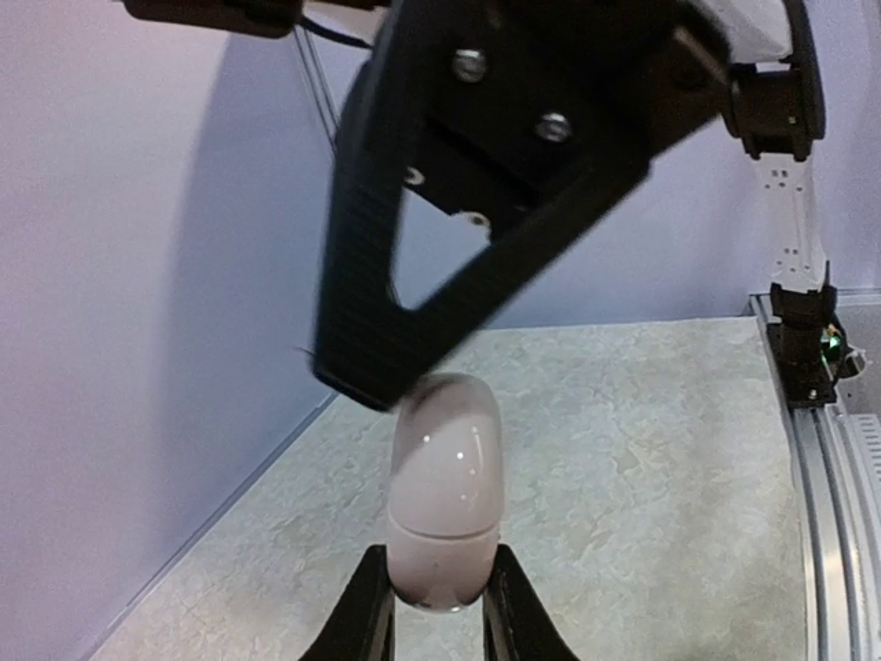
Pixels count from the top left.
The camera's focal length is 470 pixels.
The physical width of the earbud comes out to 2.0 cm.
